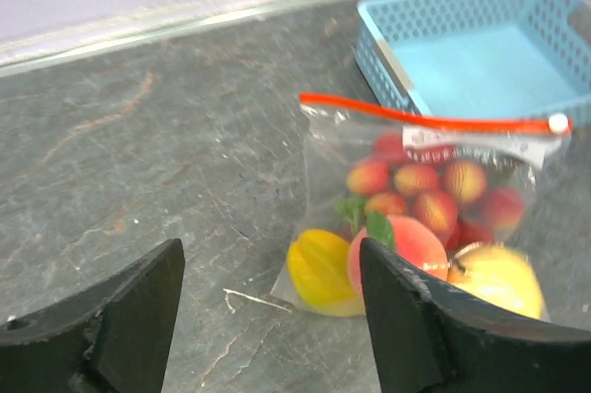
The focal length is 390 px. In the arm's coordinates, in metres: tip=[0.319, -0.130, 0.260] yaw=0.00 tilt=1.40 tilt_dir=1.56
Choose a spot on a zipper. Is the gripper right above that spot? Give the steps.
Zipper: at (557, 124)
Where the gripper would land: (265, 350)
Error right in the picture ≈ 0.273 m
Error up in the picture ≈ 0.181 m
Picture right, in the arm's axes = (cos(yaw), sin(yaw)) = (cos(0.00), sin(0.00)) = (1.000, 0.000)
Picture up, in the arm's axes = (-sin(yaw), cos(yaw)) = (0.000, 1.000)
Move = error right × picture right + error up × picture up = 0.273 × (1.000, 0.000) + 0.181 × (0.000, 1.000) = (0.273, 0.181) m
New position = tip + move = (0.319, -0.130) + (0.273, 0.181) = (0.592, 0.051) m
Distance to move = √(0.273² + 0.181²) = 0.328 m
Lined up (within 0.02 m)? 0.328 ≥ 0.02, so no
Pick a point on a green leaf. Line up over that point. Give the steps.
Green leaf: at (378, 226)
Where the gripper would land: (265, 350)
Error right in the picture ≈ 0.086 m
Error up in the picture ≈ 0.073 m
Picture right, in the arm's axes = (cos(yaw), sin(yaw)) = (cos(0.00), sin(0.00)) = (1.000, 0.000)
Picture up, in the arm's axes = (-sin(yaw), cos(yaw)) = (0.000, 1.000)
Move = error right × picture right + error up × picture up = 0.086 × (1.000, 0.000) + 0.073 × (0.000, 1.000) = (0.086, 0.073) m
New position = tip + move = (0.319, -0.130) + (0.086, 0.073) = (0.405, -0.057) m
Distance to move = √(0.086² + 0.073²) = 0.113 m
Lined up before the move (within 0.02 m)? 0.113 ≥ 0.02, so no
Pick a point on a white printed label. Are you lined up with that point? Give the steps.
White printed label: at (530, 149)
Where the gripper would land: (265, 350)
Error right in the picture ≈ 0.221 m
Error up in the picture ≈ 0.138 m
Picture right, in the arm's axes = (cos(yaw), sin(yaw)) = (cos(0.00), sin(0.00)) = (1.000, 0.000)
Picture up, in the arm's axes = (-sin(yaw), cos(yaw)) = (0.000, 1.000)
Move = error right × picture right + error up × picture up = 0.221 × (1.000, 0.000) + 0.138 × (0.000, 1.000) = (0.221, 0.138) m
New position = tip + move = (0.319, -0.130) + (0.221, 0.138) = (0.540, 0.008) m
Distance to move = √(0.221² + 0.138²) = 0.261 m
Lined up (within 0.02 m)? 0.261 ≥ 0.02, so no
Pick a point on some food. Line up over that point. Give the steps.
Food: at (494, 272)
Where the gripper would land: (265, 350)
Error right in the picture ≈ 0.172 m
Error up in the picture ≈ 0.037 m
Picture right, in the arm's axes = (cos(yaw), sin(yaw)) = (cos(0.00), sin(0.00)) = (1.000, 0.000)
Picture up, in the arm's axes = (-sin(yaw), cos(yaw)) = (0.000, 1.000)
Move = error right × picture right + error up × picture up = 0.172 × (1.000, 0.000) + 0.037 × (0.000, 1.000) = (0.172, 0.037) m
New position = tip + move = (0.319, -0.130) + (0.172, 0.037) = (0.491, -0.093) m
Distance to move = √(0.172² + 0.037²) = 0.176 m
Lined up before the move (within 0.02 m)? 0.176 ≥ 0.02, so no
